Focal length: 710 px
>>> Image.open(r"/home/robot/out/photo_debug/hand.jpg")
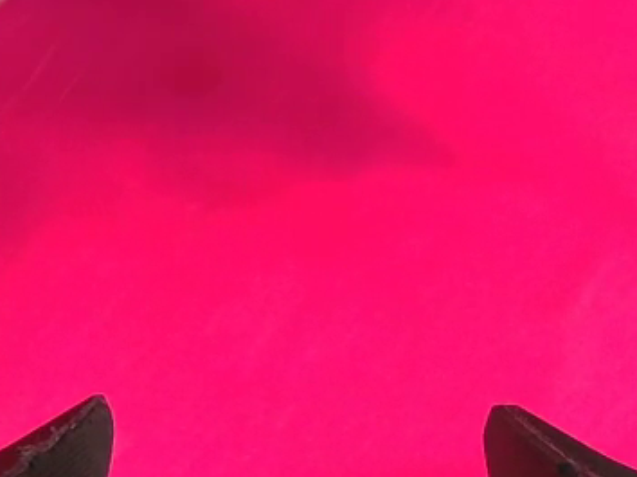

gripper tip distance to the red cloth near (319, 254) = 6.6 cm
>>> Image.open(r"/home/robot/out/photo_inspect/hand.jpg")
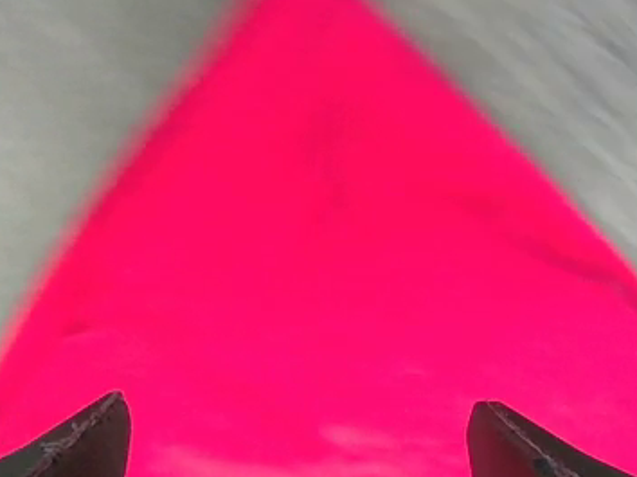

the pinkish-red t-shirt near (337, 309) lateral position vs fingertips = 0.9 cm right
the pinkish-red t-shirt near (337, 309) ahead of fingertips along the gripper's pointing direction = 5.9 cm
